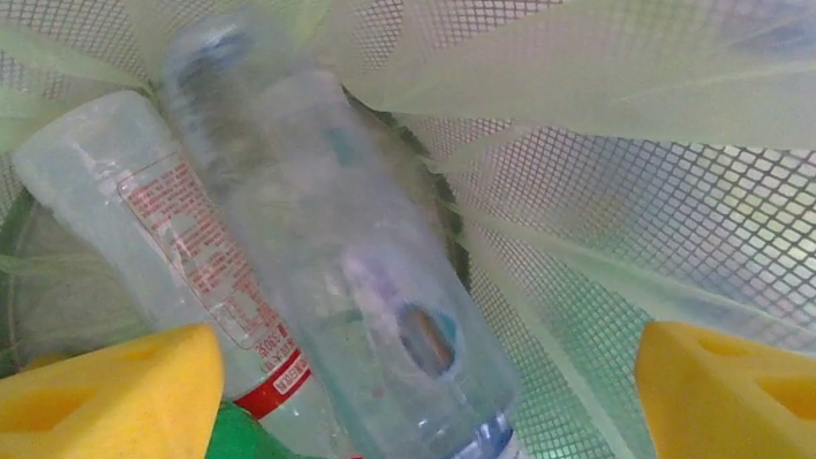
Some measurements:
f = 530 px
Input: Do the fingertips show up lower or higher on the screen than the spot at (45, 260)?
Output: lower
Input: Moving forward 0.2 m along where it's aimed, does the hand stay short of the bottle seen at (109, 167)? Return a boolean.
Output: false
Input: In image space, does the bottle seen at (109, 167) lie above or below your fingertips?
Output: above
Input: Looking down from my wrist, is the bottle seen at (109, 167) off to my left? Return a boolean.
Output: true
